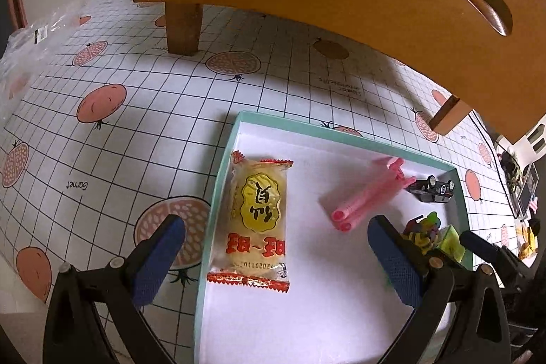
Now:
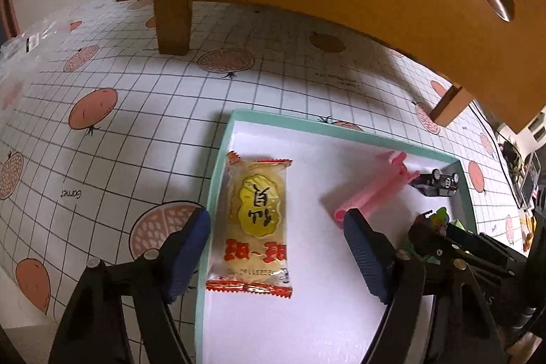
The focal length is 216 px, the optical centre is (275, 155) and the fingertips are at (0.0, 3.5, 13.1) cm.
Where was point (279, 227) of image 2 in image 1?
[278, 224]
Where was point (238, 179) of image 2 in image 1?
[242, 177]
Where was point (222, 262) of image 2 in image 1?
[223, 254]
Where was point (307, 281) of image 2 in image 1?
[303, 276]
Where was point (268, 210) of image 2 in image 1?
[269, 207]
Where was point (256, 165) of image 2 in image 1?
[259, 164]
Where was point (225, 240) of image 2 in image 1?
[228, 233]
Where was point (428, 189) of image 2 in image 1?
[424, 195]
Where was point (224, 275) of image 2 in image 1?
[225, 267]
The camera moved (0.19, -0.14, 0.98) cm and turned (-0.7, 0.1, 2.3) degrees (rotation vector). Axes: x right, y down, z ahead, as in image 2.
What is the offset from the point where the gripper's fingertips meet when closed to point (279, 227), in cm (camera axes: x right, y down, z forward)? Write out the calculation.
In image 1: (278, 224)
Lens distortion: small
Without the rotation = (278, 224) rotated by (0.7, -0.1, -2.3) degrees = (280, 221)
Parallax in y = 221 − 227 = -6 px, too small to triangulate
Depth by eye ≈ 13.8 cm
Right of the camera ≈ 0.2 cm
Down from the camera ≈ 4.8 cm
From the fingertips = (right, down, depth) − fingertips = (0.2, 4.8, 13.8) − (0.0, 3.5, 13.1) = (0.2, 1.3, 0.7) cm
Is that point where the fingertips would close? maybe
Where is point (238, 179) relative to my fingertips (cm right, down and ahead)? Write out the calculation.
In image 1: (242, 177)
Lens distortion: small
Without the rotation = (242, 177) rotated by (0.7, -0.1, -2.3) degrees = (243, 176)
Parallax in x = 243 − 238 = 5 px, too small to triangulate
Depth by eye ≈ 14.9 cm
Right of the camera = (x − centre x) × depth ÷ focal length = (238 − 275) × 14.9 ÷ 216 = -2.6 cm
Down from the camera = (y − centre y) × depth ÷ focal length = (179 − 155) × 14.9 ÷ 216 = 1.7 cm
From the fingertips = (right, down, depth) − fingertips = (-2.6, 1.7, 14.9) − (0.0, 3.5, 13.1) = (-2.6, -1.8, 1.8) cm
Is that point where the fingertips would close? no
